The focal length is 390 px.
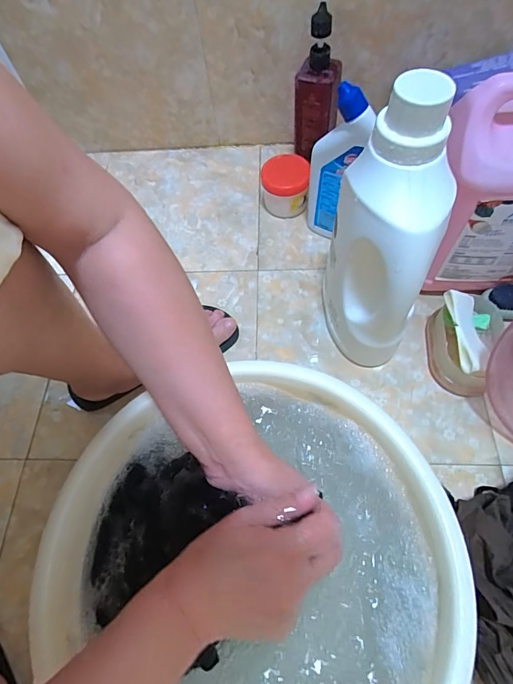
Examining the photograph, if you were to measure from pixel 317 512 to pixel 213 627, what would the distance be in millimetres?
99

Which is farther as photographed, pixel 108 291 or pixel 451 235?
pixel 451 235

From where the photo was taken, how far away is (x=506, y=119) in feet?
1.33

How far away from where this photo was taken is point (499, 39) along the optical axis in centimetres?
59.9

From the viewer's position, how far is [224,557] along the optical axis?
0.26 metres

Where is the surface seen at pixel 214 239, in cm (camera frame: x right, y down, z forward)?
(-7.1, -17.4, 66.5)

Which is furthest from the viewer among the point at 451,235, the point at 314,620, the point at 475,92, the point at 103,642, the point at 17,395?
the point at 17,395

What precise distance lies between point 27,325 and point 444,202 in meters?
0.35

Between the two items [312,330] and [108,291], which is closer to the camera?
[108,291]

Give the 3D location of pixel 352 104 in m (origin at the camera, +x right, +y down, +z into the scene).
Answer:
(0.114, -0.284, 0.466)

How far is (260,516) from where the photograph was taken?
27.5cm

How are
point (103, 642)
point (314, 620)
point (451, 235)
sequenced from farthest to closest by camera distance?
point (451, 235), point (314, 620), point (103, 642)

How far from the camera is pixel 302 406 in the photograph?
410 millimetres

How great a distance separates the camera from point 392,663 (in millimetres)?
308

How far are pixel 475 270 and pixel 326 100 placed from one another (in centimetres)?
33.8

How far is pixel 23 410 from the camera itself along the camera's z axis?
0.55m

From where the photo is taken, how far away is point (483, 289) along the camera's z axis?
54.8 cm

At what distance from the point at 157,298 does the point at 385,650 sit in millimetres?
331

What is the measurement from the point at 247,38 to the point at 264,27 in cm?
3.0

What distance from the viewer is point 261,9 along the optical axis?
1.893 feet

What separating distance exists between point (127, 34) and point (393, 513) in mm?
743

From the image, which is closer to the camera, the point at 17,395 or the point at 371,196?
the point at 371,196

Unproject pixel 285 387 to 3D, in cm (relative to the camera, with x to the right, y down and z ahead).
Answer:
(3.1, 4.8, 40.6)
